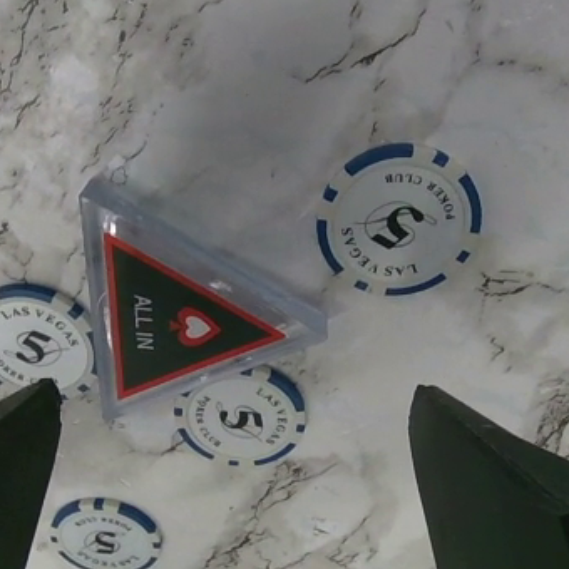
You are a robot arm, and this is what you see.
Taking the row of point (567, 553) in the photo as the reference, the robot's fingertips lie above it.
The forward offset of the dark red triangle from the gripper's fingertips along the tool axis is 29 mm.
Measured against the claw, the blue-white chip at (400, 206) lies right.
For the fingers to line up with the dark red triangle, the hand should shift 16 mm left.
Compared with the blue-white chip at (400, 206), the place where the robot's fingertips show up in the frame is lower.
